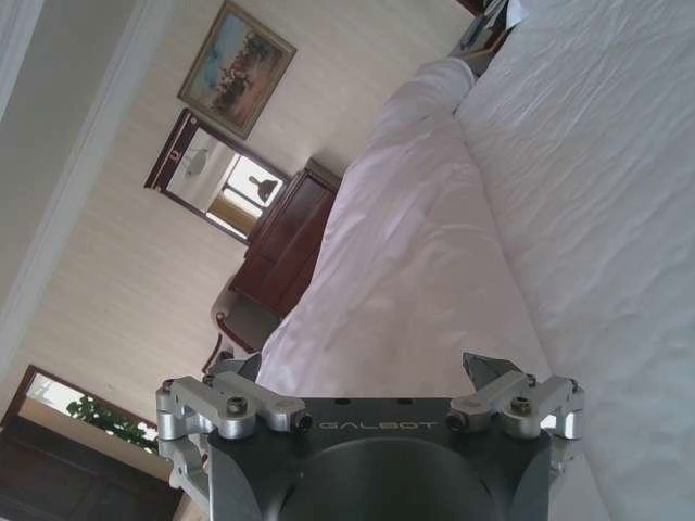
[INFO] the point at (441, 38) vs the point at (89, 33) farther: point at (441, 38)
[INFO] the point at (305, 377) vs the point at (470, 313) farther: point at (305, 377)
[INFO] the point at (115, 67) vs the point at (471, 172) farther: point at (115, 67)
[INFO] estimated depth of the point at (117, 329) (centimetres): 403
